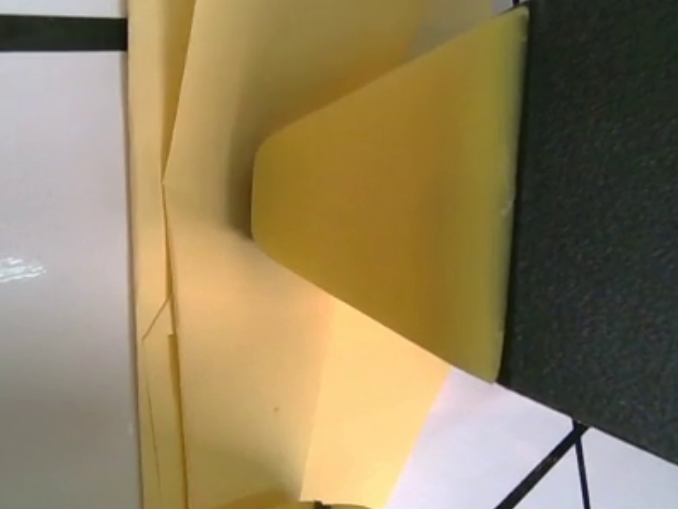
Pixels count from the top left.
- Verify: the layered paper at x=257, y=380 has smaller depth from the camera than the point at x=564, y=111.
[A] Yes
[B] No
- [B] No
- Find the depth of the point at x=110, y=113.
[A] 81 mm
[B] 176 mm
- [A] 81 mm
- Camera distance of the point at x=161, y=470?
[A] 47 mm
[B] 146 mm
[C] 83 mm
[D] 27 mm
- [C] 83 mm
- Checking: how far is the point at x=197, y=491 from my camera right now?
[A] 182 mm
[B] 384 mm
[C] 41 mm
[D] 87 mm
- [D] 87 mm
